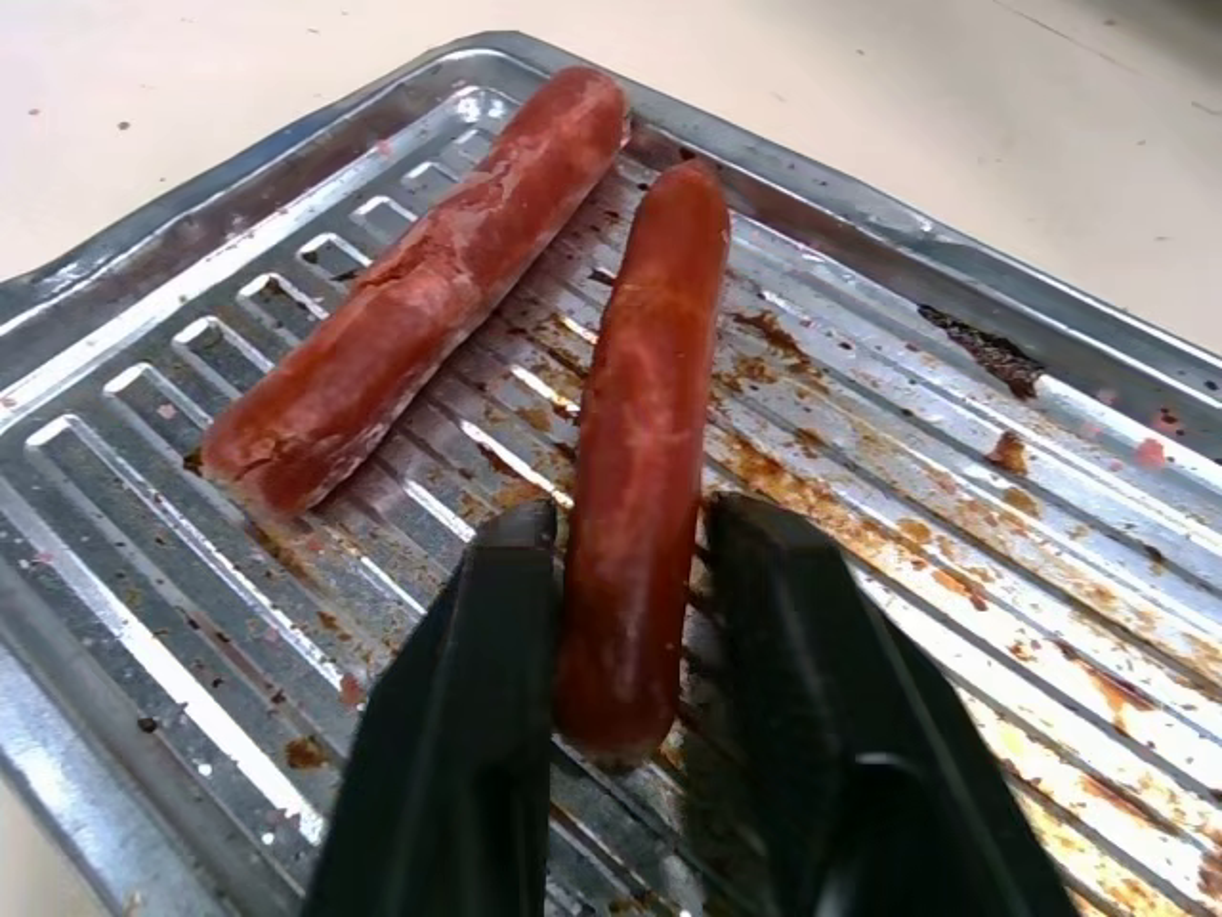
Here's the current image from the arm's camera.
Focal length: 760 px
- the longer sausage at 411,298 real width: 17 mm
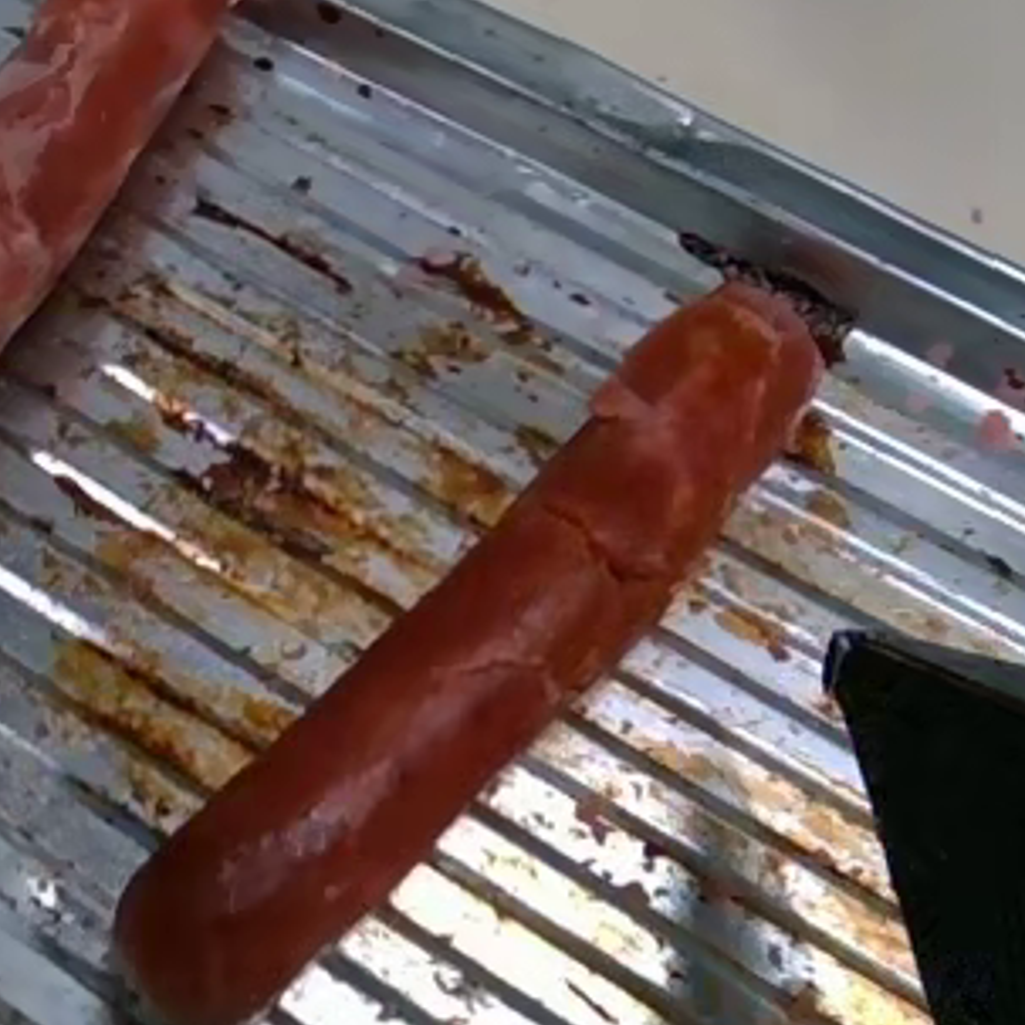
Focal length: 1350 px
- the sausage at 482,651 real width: 15 mm
